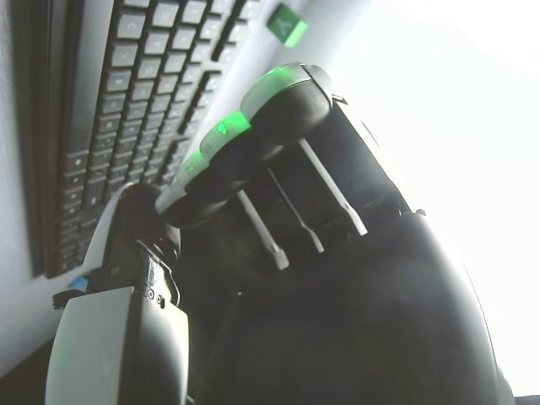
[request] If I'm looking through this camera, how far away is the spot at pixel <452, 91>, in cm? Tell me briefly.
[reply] Seen from the camera, the spot at pixel <452, 91> lies at a depth of 40.1 centimetres.
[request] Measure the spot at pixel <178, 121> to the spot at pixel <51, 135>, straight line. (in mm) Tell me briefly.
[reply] Between the spot at pixel <178, 121> and the spot at pixel <51, 135>, the distance is 102 millimetres.
